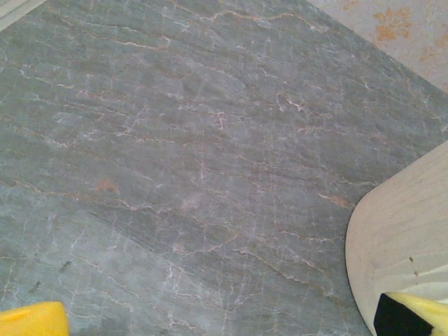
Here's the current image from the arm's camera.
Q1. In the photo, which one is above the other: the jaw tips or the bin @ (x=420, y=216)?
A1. The bin @ (x=420, y=216).

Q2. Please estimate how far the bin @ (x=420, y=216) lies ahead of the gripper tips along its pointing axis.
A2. 0.139 m.

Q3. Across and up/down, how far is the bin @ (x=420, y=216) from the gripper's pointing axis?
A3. Right by 0.152 m / down by 0.048 m.

